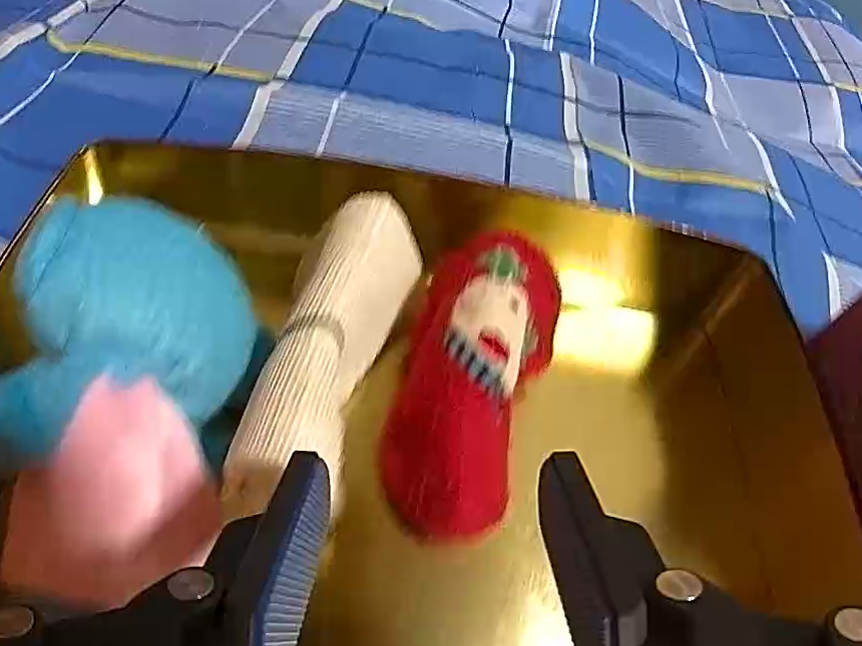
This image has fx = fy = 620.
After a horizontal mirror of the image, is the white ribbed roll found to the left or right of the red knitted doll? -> Right.
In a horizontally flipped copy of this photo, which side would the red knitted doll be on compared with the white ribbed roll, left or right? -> Left.
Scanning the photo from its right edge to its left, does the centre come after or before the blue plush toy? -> Before.
